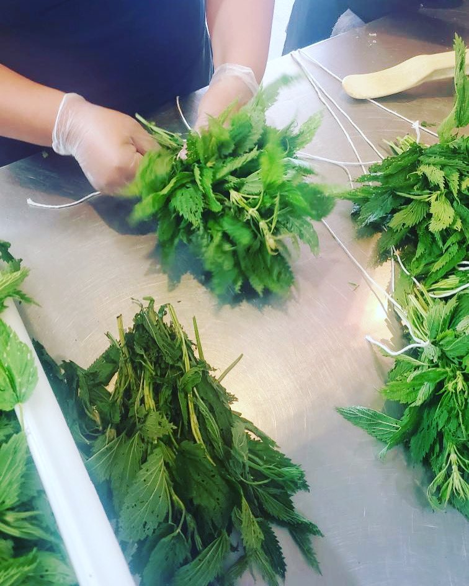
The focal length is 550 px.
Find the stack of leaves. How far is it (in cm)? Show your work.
Location: (181, 459)
Edge pixels: (109, 335), (270, 585)
Apparent size = √((270 - 109)² + (585 - 335)²) = 297 px
Physical size ≈ 30.9 cm
Distance = focal length × physical size / apparent size = 550 × 30.9 / 297 = 57.2 cm
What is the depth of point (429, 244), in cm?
70.1
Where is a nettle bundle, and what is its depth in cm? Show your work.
Location: (234, 196)
Edge pixels: (148, 123), (293, 279)
Apparent size = √((293 - 148)² + (279 - 123)²) = 213 px
Physical size ≈ 24.8 cm
Distance = focal length × physical size / apparent size = 550 × 24.8 / 213 = 64.0 cm
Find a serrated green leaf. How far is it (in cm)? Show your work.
Location: (146, 498)
Edge pixels: (133, 539), (162, 450)
Apparent size = √((162 - 133)² + (539 - 450)²) = 94 px
Physical size ≈ 9.0 cm
Distance = focal length × physical size / apparent size = 550 × 9.0 / 94 = 52.7 cm
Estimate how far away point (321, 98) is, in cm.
91.8
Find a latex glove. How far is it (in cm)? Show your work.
Location: (100, 142)
Edge pixels: (59, 108), (135, 170)
Apparent size = √((135 - 59)² + (170 - 108)²) = 98 px
Physical size ≈ 12.6 cm
Distance = focal length × physical size / apparent size = 550 × 12.6 / 98 = 70.7 cm
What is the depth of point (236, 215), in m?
0.64
